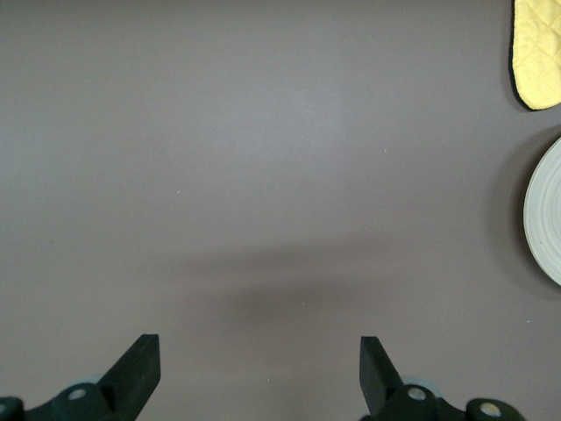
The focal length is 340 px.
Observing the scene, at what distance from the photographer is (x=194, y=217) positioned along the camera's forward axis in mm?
556

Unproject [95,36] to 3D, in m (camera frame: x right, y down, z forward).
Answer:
(-0.292, -0.277, 0.524)

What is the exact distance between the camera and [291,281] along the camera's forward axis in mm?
568

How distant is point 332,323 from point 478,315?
0.816 ft

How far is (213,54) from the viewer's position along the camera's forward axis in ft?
1.728

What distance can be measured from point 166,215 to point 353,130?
13.05 inches

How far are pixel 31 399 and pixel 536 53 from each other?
3.303ft

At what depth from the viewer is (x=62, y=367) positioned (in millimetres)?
585

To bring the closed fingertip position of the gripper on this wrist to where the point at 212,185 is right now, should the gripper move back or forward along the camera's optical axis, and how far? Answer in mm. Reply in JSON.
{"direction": "forward", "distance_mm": 385}

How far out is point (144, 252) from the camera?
562 millimetres

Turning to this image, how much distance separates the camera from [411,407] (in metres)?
0.098

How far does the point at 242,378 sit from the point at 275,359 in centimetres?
6.8

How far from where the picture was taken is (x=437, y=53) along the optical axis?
0.526 m

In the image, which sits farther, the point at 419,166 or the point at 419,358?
the point at 419,358

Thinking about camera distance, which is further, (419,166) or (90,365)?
(90,365)

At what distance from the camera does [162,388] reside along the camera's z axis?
589mm

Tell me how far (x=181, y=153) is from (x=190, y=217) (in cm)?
10.4

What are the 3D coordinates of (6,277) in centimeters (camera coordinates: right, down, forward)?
(-46.7, 10.7, 56.8)

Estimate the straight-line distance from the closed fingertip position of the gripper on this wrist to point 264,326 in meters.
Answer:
0.432

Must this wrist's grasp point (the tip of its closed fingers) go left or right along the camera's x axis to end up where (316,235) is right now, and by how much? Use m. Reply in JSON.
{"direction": "right", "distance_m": 0.065}

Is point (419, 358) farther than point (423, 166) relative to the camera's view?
Yes

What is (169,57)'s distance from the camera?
52.7cm

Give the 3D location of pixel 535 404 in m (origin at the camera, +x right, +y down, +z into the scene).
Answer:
(0.441, 0.333, 0.591)

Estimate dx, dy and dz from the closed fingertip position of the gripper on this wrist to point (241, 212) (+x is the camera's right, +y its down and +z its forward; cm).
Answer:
(-5.8, -6.5, 39.0)

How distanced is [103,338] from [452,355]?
0.602 m
